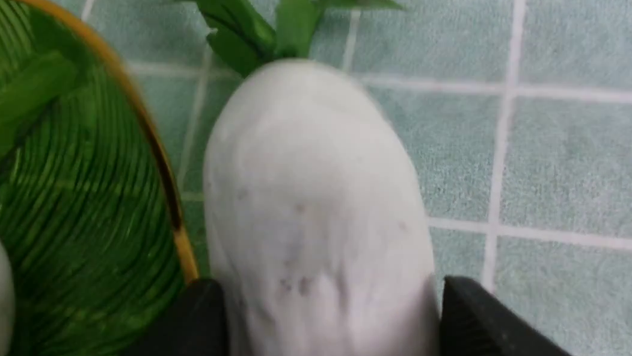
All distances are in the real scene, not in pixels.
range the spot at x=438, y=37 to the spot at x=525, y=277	7 centimetres
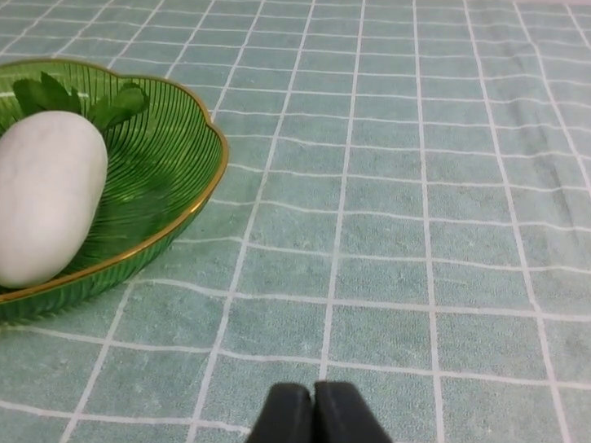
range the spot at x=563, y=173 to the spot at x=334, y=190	14 centimetres
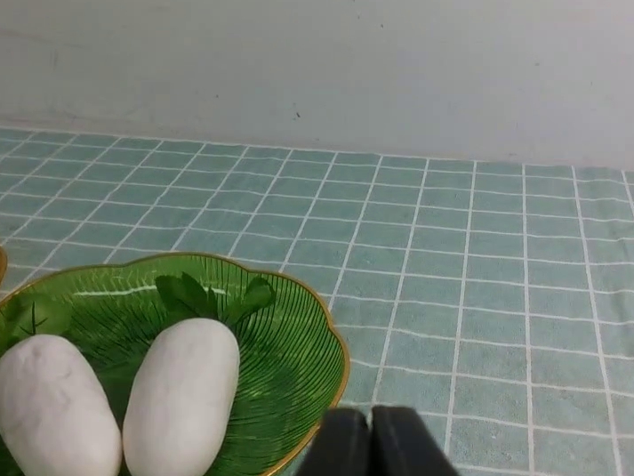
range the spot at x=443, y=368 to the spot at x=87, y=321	24 centimetres
